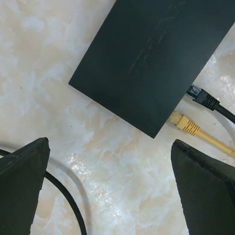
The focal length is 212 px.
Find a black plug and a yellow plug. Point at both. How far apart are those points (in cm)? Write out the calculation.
Black plug: pixel (203, 98), depth ≈ 19.9 cm
Yellow plug: pixel (184, 122), depth ≈ 20.6 cm
Difference in the image plane ≈ 2.8 cm
Depth difference = 20.6 − 19.9 = 0.7 cm
Straight-line distance = √(difference in the image plane² + depth difference²) = √(2.8² + 0.7²) = 2.9 cm
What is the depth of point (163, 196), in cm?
23.4
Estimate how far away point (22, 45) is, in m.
0.234
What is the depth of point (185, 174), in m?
0.121
